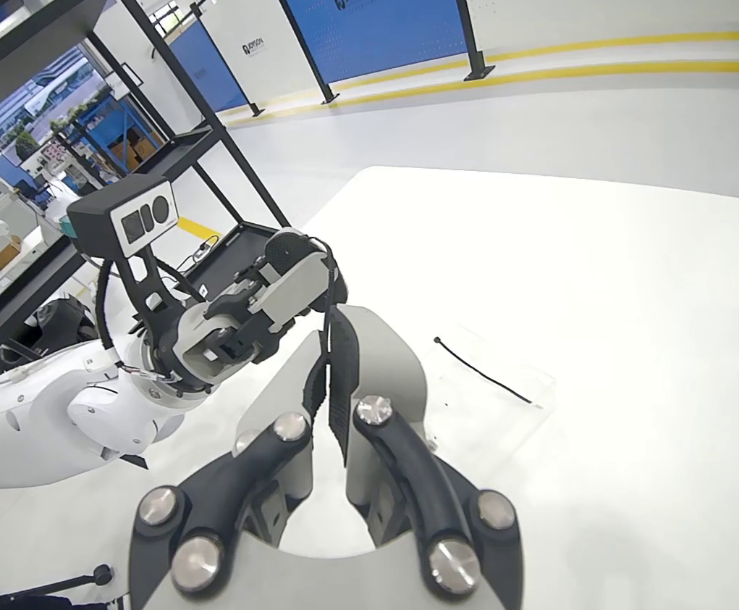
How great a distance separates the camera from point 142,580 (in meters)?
0.05

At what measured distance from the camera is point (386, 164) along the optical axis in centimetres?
207.4

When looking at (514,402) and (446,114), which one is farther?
(446,114)

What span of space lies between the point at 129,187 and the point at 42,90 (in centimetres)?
429.9

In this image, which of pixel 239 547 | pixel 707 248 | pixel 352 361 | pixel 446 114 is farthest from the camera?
pixel 446 114

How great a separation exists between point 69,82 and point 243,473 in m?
4.49

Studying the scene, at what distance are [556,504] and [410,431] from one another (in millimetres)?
229

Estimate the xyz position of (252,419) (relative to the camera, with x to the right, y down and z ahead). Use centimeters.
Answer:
(-3.0, 3.0, 8.6)

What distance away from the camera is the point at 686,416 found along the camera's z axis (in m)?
0.24

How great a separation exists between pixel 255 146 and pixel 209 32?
1.54 meters

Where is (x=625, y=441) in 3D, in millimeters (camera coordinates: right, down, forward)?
(178, 97, 250)

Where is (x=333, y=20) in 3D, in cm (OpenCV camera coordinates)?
(-29.2, -224.6, 270.1)

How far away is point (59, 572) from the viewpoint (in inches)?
42.09

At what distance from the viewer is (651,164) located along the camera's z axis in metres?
1.29

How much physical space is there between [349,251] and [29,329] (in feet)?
6.02

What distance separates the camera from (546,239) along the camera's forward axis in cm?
39.4

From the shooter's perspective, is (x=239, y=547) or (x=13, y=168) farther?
(x=13, y=168)

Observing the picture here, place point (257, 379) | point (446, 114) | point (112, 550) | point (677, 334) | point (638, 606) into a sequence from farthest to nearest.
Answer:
point (446, 114) → point (112, 550) → point (257, 379) → point (677, 334) → point (638, 606)

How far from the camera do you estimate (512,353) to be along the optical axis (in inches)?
12.74

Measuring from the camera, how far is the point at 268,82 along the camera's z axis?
368.7cm

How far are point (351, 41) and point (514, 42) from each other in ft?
4.39

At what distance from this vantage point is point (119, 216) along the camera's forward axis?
0.614 feet

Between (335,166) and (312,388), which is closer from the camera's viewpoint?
(312,388)
